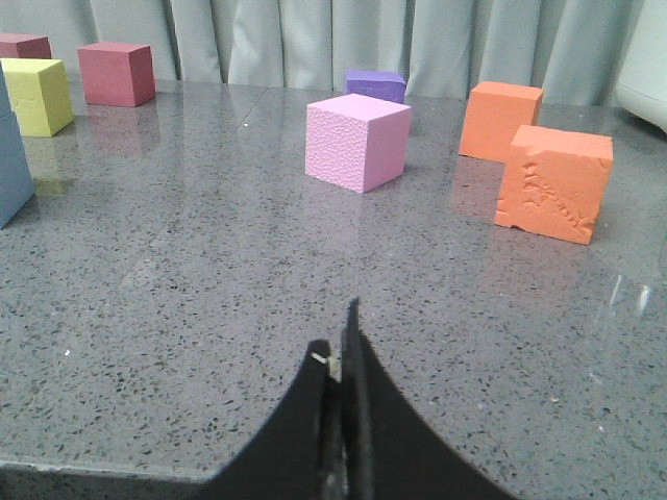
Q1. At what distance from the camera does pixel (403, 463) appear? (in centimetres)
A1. 6.9 cm.

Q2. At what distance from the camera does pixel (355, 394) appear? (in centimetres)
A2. 8.8 cm.

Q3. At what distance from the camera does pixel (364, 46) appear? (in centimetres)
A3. 71.0 cm.

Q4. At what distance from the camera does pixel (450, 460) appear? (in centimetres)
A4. 6.9 cm.

